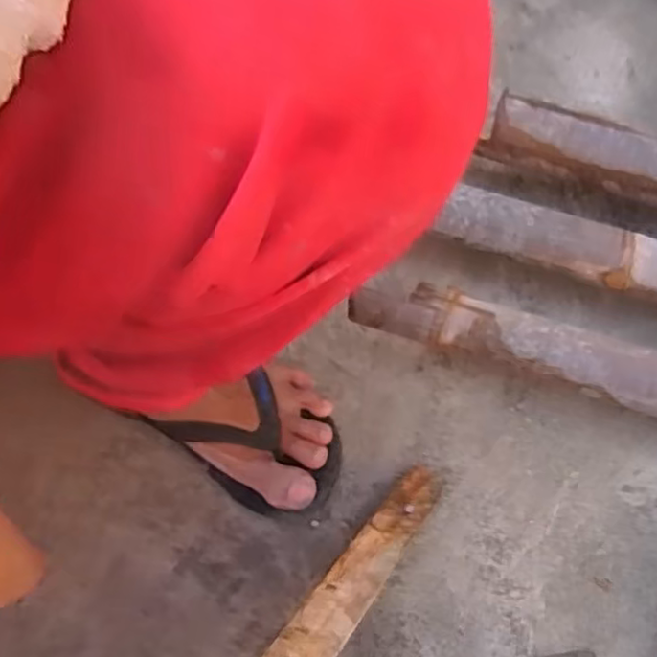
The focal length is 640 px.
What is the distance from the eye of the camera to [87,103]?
0.202 metres

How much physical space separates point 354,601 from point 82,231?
0.911 feet

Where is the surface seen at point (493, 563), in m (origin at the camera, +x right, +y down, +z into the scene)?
(0.138, 0.195, 0.490)

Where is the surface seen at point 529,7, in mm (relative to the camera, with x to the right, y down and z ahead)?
(235, -358, 727)

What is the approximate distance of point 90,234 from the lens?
0.238 m

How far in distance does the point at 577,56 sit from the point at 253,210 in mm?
621

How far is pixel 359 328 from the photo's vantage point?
60.8 cm

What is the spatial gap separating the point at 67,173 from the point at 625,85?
64.0 cm

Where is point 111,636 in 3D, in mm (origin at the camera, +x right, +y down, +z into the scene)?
(-163, 246, 523)

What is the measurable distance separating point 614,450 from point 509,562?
136 millimetres

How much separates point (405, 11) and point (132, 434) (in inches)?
19.01

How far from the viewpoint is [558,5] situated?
721 mm

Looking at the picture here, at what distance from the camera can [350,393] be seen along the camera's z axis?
574mm

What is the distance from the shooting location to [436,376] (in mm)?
572

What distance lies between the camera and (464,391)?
561mm

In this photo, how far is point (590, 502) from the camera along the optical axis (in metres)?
0.495

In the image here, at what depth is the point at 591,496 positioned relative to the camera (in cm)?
49.7

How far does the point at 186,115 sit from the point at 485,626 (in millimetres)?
438
